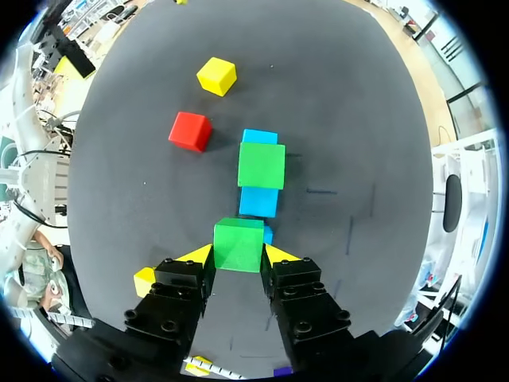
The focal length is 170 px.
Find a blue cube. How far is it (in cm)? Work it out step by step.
Position in the image: (258, 202)
Edge pixels: (240, 200), (276, 203)
Apparent size = √((276 − 240)² + (203 − 200)²) = 36 px
Real size ≈ 3.0 cm
Depth = focal length × real size / apparent size = 170 × 3.0 / 36 = 14.2 cm
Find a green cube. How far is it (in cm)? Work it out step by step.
Position in the image: (260, 159)
Edge pixels: (238, 164), (284, 167)
Apparent size = √((284 − 238)² + (167 − 164)²) = 46 px
Real size ≈ 3.0 cm
Depth = focal length × real size / apparent size = 170 × 3.0 / 46 = 11.1 cm
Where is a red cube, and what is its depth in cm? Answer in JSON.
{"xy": [192, 129], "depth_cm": 14.3}
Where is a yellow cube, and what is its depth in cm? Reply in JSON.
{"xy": [216, 76], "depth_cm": 14.3}
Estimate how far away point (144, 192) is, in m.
0.173
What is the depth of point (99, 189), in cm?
17.8
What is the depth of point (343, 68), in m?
0.164
